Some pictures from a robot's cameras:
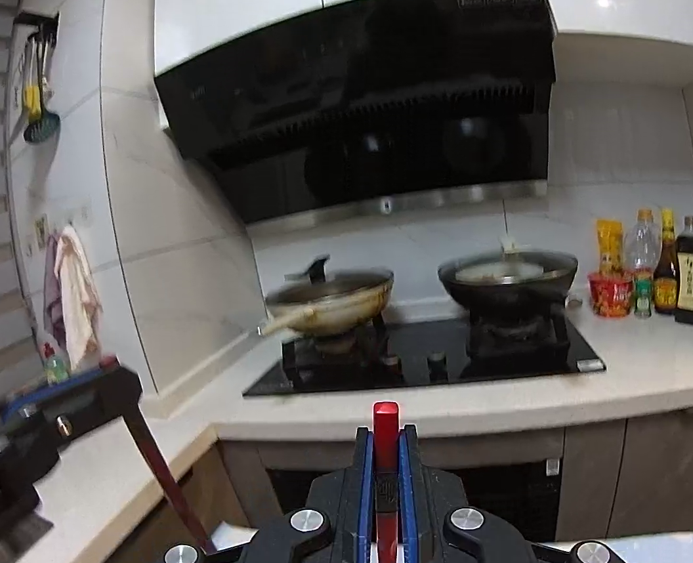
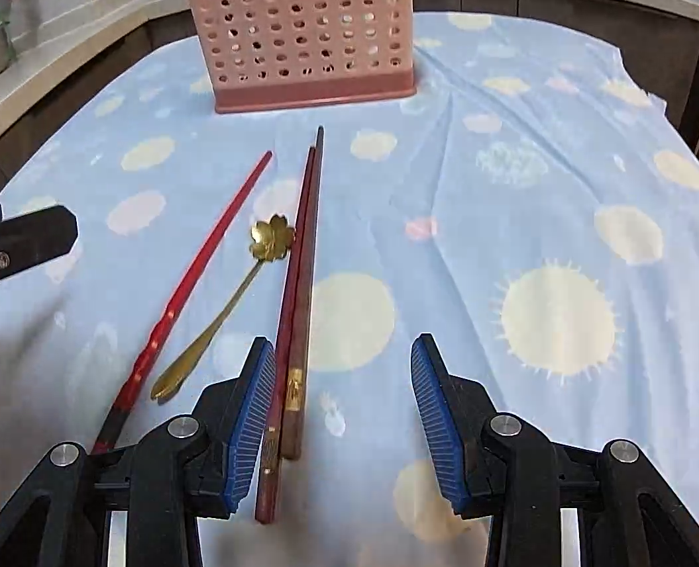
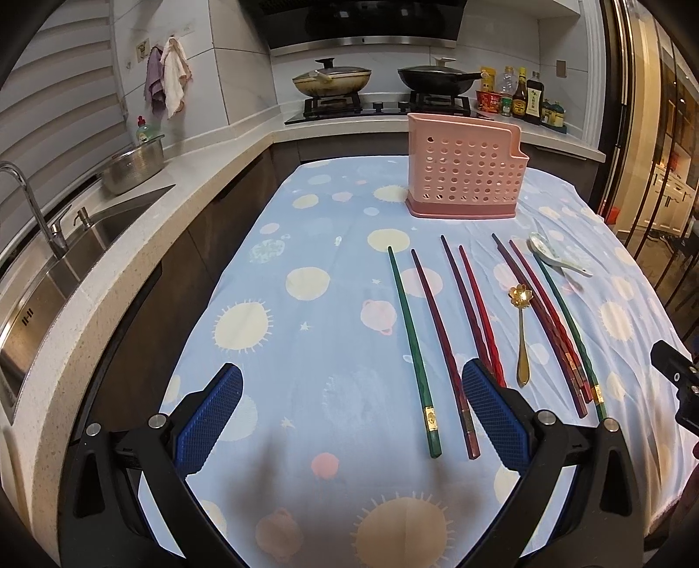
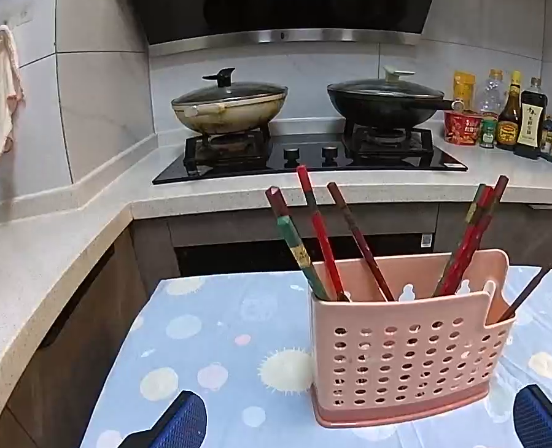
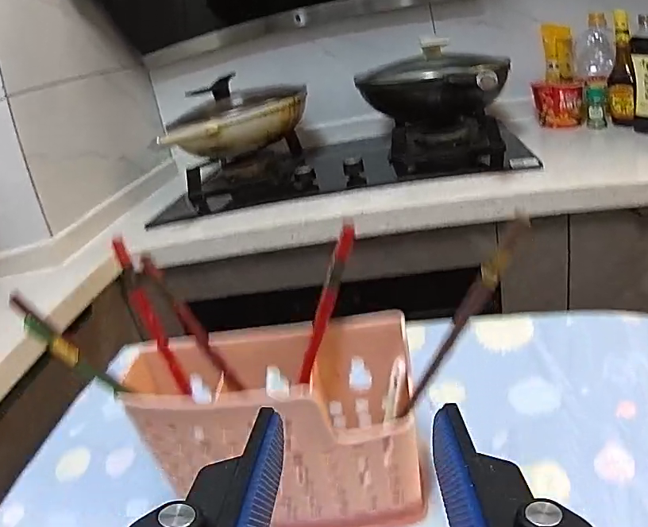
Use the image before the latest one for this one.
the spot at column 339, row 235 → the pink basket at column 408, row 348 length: 0.54 m
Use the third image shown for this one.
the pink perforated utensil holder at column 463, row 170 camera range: 0.32 m
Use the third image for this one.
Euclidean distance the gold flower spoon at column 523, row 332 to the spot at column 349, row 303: 0.18 m
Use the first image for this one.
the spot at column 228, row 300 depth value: 1.14 m
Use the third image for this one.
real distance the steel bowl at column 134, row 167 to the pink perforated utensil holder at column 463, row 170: 0.85 m
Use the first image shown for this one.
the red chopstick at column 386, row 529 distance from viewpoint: 0.11 m
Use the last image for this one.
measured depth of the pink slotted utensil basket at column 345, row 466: 0.28 m
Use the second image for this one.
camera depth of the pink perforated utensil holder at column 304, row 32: 0.28 m
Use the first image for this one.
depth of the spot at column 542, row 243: 1.06 m
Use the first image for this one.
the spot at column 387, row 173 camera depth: 1.05 m
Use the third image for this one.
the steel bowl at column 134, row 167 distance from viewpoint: 0.55 m
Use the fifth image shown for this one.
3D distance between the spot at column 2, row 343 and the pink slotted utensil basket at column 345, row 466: 0.60 m
